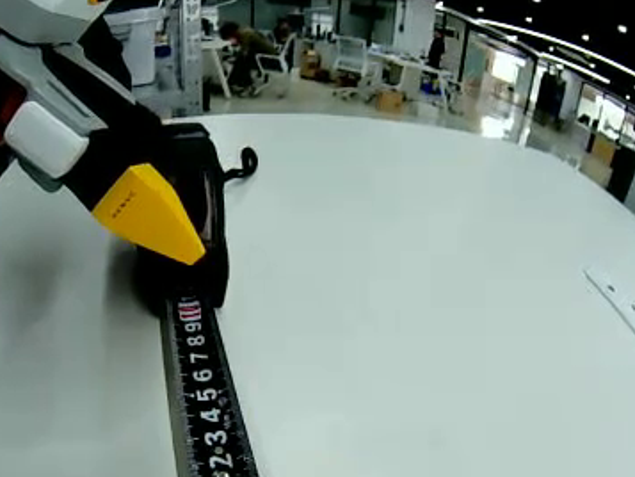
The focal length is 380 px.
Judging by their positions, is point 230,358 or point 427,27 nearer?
point 230,358

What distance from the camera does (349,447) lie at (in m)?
0.134

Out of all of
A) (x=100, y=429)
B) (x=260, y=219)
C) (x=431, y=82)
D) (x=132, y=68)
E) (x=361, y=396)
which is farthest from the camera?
(x=431, y=82)

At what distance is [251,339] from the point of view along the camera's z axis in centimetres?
17.5

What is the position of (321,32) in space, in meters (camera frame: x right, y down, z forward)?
(0.206, -3.012, 4.951)

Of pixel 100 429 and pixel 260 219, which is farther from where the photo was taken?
pixel 260 219

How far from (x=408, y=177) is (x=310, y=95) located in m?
3.946

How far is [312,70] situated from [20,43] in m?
4.938

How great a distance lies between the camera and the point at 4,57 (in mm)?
99

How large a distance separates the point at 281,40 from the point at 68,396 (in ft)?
17.418

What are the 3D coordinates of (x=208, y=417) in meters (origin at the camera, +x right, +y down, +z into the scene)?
(-0.037, 0.064, 0.120)

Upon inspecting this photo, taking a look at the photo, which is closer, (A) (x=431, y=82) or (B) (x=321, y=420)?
(B) (x=321, y=420)

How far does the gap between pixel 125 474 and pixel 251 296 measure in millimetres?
116

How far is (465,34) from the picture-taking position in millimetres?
4797

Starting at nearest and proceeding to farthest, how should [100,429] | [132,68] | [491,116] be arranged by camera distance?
[100,429] → [132,68] → [491,116]

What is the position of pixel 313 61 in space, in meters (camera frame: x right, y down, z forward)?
(0.060, -2.312, 4.549)

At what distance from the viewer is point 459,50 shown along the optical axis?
16.156 feet

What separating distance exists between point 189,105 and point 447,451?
96.9 centimetres

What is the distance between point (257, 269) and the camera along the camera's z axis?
22.3 cm

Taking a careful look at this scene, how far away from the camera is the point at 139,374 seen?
14.5 cm

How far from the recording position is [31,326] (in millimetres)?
153

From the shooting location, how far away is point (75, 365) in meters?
0.140

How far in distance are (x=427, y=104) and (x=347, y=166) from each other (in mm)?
4500
